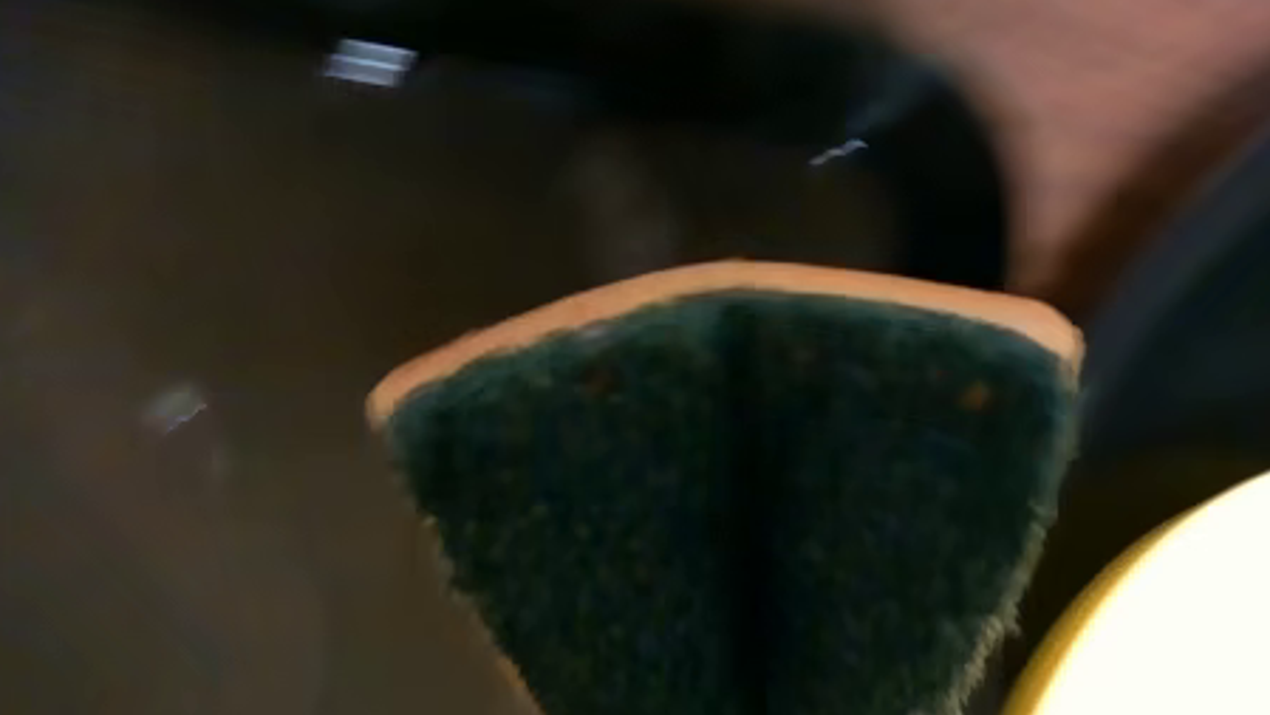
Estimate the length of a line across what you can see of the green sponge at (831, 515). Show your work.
Real size ≈ 4.8 cm
Endpoints: (515, 664), (1071, 404)
Size in the image = √((1071 - 515)² + (664 - 404)²) = 614 px
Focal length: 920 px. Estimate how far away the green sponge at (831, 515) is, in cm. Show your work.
Depth = focal length × real size / size in the image = 920 × 4.8 / 614 = 7.2 cm
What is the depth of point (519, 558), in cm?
7.0
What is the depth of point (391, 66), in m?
0.150
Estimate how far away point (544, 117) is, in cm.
15.8
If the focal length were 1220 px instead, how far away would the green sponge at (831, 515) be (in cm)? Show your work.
Depth = focal length × real size / size in the image = 1220 × 4.8 / 614 = 9.5 cm
